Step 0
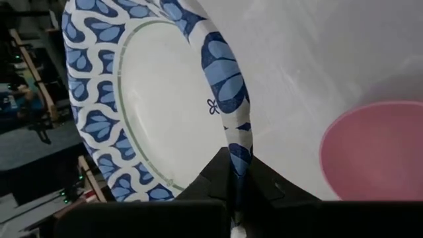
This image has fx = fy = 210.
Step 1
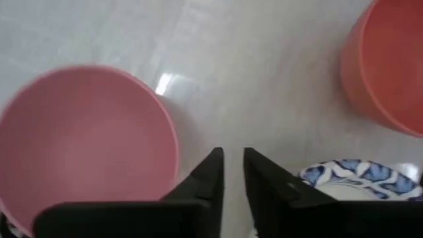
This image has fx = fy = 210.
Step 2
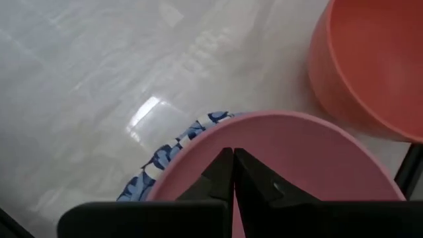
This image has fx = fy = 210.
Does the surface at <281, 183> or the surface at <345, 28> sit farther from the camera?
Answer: The surface at <345, 28>
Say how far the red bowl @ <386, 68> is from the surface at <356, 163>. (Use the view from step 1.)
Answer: 13 cm
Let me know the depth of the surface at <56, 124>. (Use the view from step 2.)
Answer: 18 cm
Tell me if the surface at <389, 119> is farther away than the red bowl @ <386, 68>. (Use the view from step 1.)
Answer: No
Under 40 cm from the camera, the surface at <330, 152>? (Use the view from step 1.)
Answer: Yes
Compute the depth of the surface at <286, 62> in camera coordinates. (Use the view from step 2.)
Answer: 23 cm
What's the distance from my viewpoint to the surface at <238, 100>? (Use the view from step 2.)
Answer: 21 cm
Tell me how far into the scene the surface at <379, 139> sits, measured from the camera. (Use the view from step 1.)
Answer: 26 cm
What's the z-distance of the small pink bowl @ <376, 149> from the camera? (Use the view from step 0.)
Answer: 25 cm
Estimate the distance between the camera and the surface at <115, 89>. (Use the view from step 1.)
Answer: 20 cm
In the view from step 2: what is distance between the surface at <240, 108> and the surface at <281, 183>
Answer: 15 cm
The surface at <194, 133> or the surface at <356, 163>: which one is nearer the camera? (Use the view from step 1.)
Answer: The surface at <356, 163>
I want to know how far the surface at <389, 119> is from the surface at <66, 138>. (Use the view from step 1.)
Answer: 29 cm
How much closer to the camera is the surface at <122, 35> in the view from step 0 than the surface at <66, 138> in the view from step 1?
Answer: 4 cm
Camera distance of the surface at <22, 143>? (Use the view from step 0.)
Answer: 255 cm
